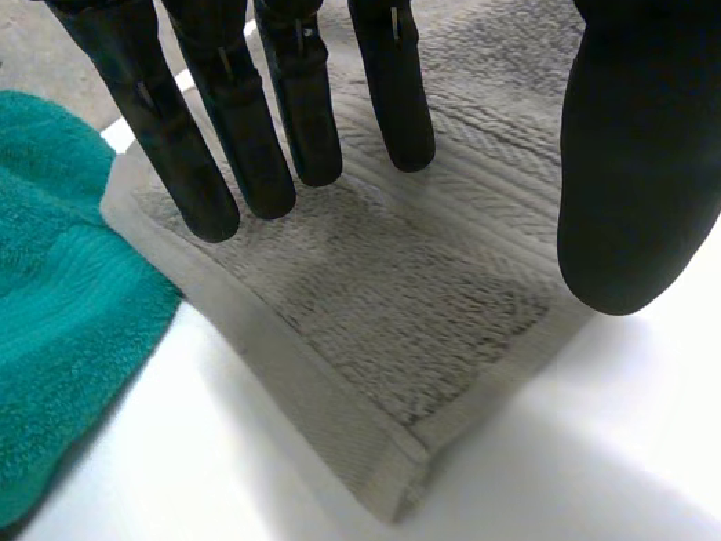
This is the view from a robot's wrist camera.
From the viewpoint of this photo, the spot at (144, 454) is 16.7 centimeters away.
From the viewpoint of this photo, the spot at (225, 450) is 15.3 centimeters away.
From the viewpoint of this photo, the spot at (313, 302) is 17.5 centimeters away.
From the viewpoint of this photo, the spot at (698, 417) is 11.4 centimeters away.
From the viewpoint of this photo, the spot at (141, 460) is 16.6 centimeters away.
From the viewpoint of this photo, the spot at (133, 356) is 19.6 centimeters away.
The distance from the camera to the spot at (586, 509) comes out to 10.6 centimeters.
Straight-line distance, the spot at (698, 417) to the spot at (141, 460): 15.2 centimeters.
